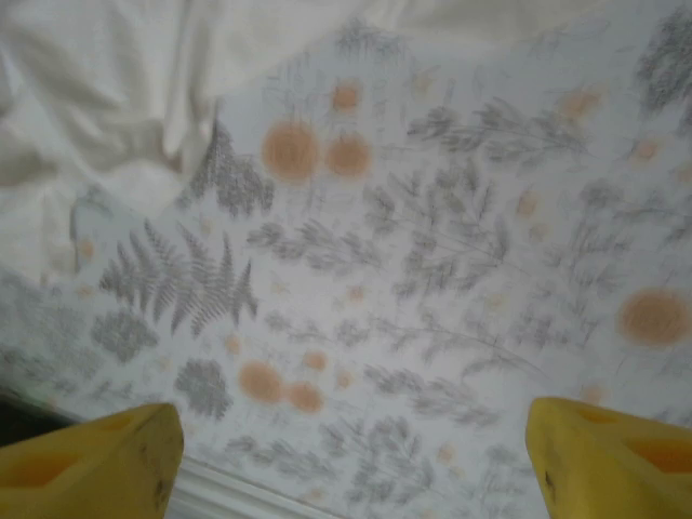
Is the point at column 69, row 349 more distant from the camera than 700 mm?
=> nope
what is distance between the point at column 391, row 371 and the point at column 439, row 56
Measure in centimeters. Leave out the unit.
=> 22.0
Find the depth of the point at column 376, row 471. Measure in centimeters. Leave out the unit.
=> 35.3
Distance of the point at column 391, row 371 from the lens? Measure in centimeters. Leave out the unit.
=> 32.2
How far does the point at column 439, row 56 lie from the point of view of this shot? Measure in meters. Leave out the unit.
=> 0.252
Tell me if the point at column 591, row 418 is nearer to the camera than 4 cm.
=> nope
